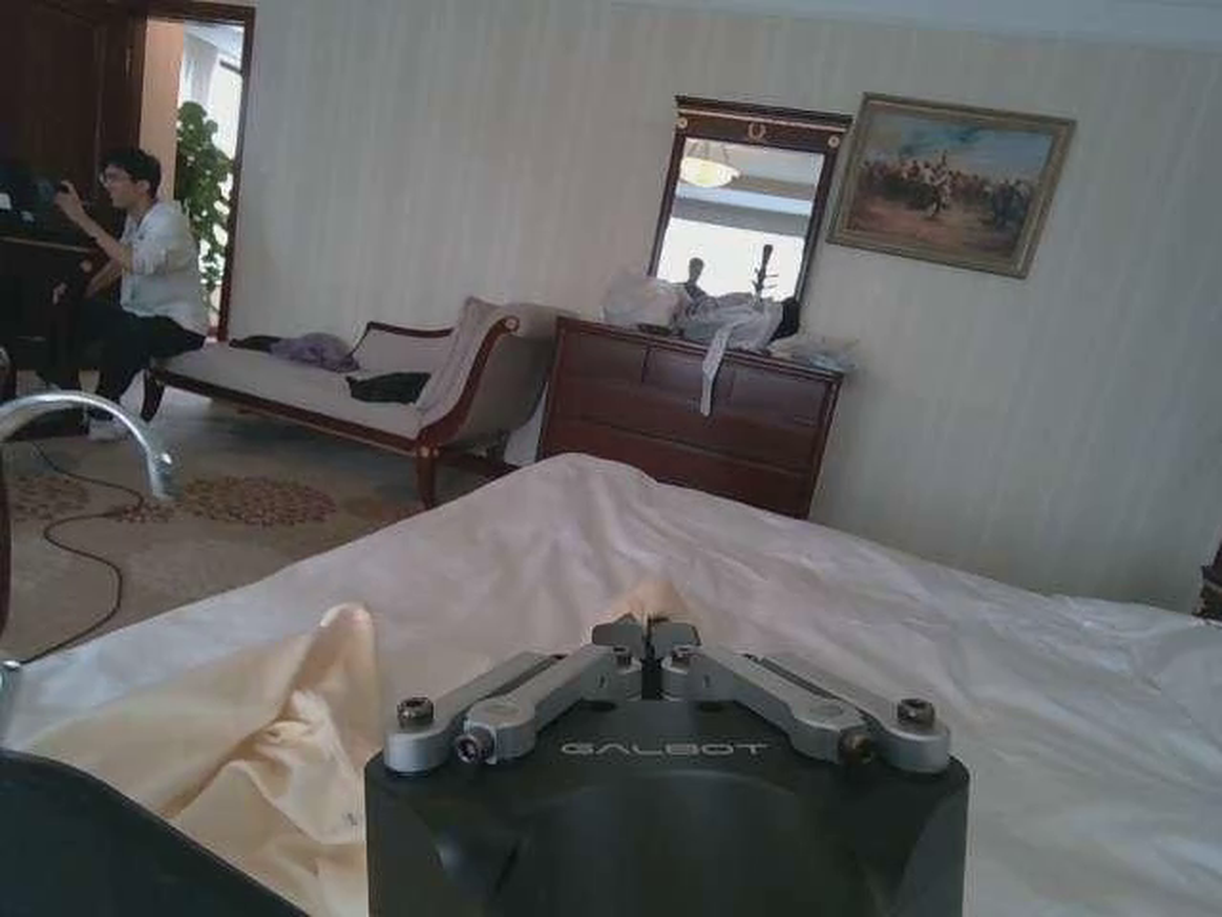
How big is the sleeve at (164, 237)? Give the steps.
Actual size ≈ 25.2 cm
Edges: (164, 214), (164, 272)
Size in pixels = 272 − 214 = 58 px
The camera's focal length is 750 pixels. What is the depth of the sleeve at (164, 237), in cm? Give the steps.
Depth = focal length × actual size / size in pixels = 750 × 25.2 / 58 = 325.9 cm
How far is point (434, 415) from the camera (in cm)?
307.1
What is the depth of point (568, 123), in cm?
348.5
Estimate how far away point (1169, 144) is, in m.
2.817
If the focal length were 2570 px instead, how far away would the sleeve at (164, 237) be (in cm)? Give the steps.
Depth = focal length × actual size / size in pixels = 2570 × 25.2 / 58 = 1116.6 cm
